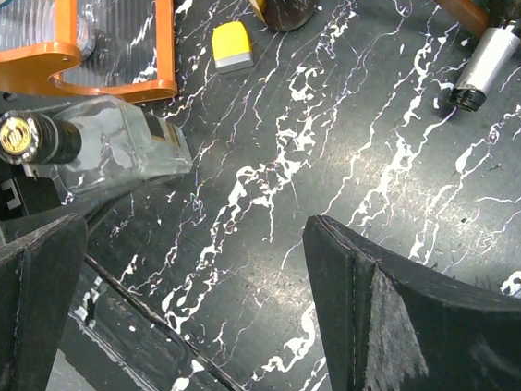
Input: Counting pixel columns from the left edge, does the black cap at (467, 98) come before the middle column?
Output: no
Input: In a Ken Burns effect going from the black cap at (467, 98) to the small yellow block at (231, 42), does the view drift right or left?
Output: left
